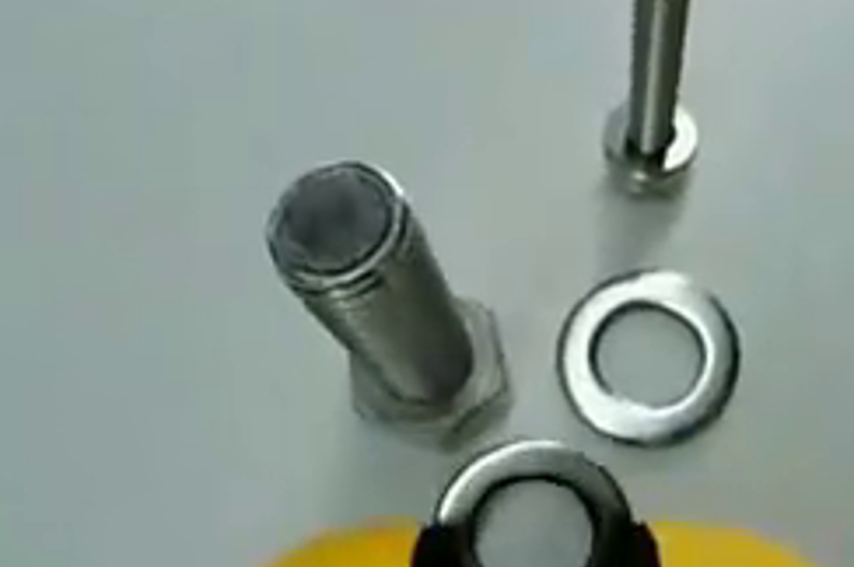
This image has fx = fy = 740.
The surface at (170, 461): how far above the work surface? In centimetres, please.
Its height is 0.0 cm.

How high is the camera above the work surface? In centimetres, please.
The camera is at 14.4 cm.

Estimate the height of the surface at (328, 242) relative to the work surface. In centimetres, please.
It's 6.6 cm up.

